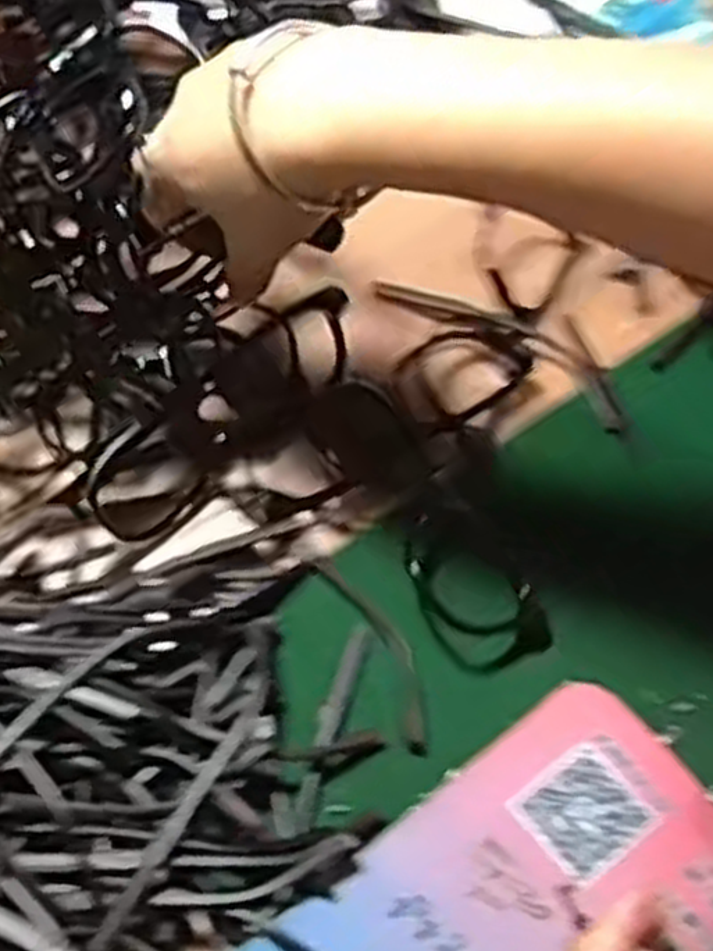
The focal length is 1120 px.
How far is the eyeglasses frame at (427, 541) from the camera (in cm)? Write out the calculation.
Endpoints: (335, 383), (516, 663)
Actual span ~ 13.6 cm
Span in the image = sqrt((516 - 335)**2 + (663 - 383)**2) = 333 px
Depth = focal length * actual span / span in the image = 1120 * 13.6 / 333 = 45.7 cm
